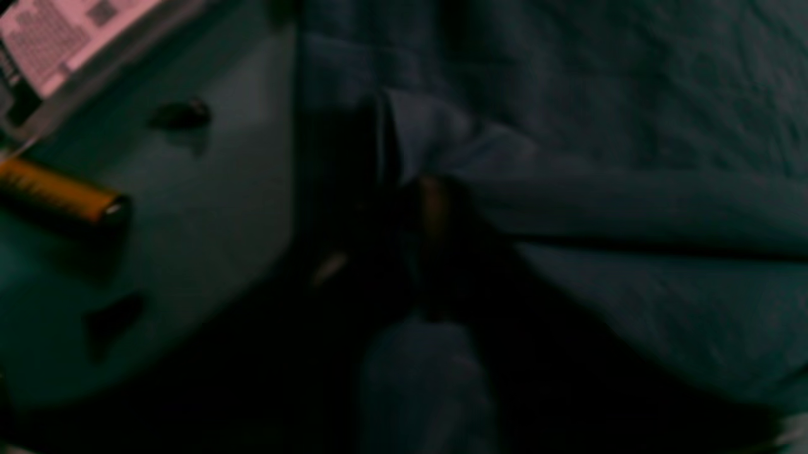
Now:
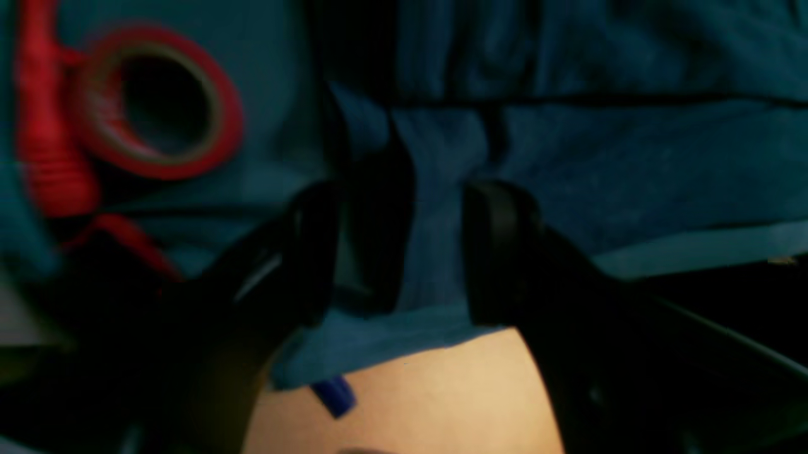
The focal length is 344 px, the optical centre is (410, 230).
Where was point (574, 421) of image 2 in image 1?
on the gripper
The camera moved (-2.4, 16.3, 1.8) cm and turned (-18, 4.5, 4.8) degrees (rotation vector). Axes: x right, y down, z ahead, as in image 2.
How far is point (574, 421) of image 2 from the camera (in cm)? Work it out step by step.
Same point in image 1: it moves with the camera, so can't triangulate
Depth: about 7.1 cm
